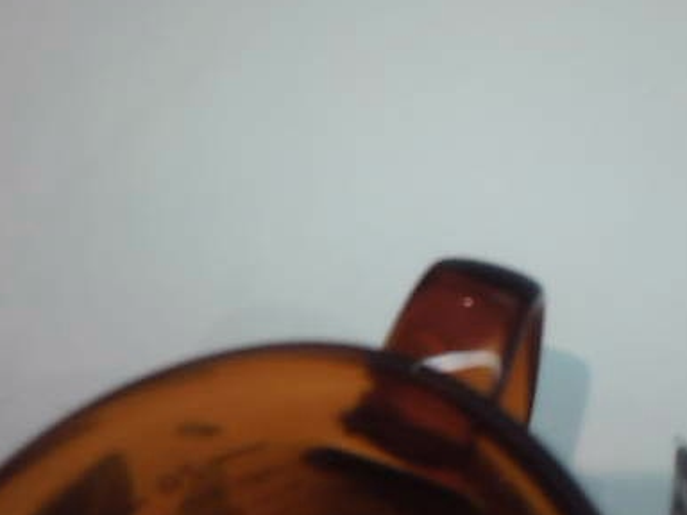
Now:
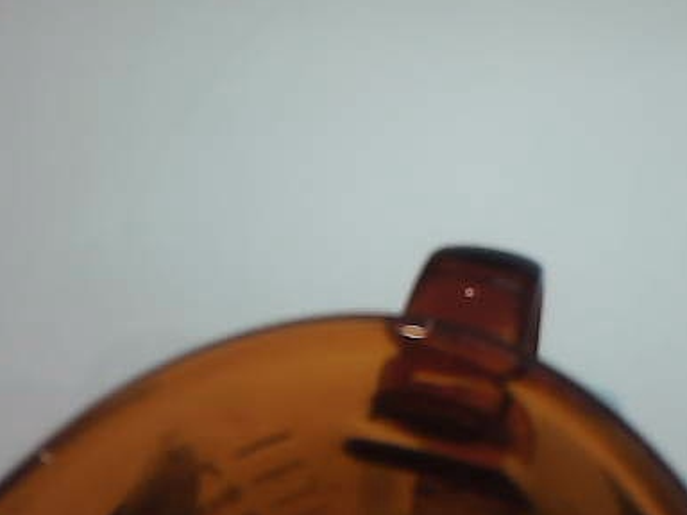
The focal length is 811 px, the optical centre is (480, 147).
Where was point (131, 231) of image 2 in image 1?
[120, 140]
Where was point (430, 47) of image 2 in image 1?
out of view
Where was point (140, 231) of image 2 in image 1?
[131, 141]
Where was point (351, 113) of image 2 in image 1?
[393, 12]
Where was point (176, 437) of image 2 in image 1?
on the gripper
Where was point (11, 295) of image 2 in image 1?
out of view
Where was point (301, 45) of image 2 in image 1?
out of view
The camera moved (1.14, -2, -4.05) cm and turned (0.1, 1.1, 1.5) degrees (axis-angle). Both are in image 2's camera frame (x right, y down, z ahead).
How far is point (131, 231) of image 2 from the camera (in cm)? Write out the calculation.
In image 1: (120, 140)
Lens distortion: small
Corrected for the turn = (120, 140) rotated by (-0.1, -1.1, -1.5) degrees = (101, 151)
Parallax in y = 151 - 231 = -80 px
Pixels from centre = 151 - 147 = 4 px
Depth = (focal length · move down - pixels from centre · move ahead) / parallax = (811 · (-2) - 4 · (-4.05)) / (-80) = (-1622 - (-16.2)) / (-80) = -1605.8 / (-80) = 20.1 cm
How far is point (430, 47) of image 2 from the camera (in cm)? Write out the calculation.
In image 1: out of view, so can't triangulate
Estimated depth ≈ 23.5 cm
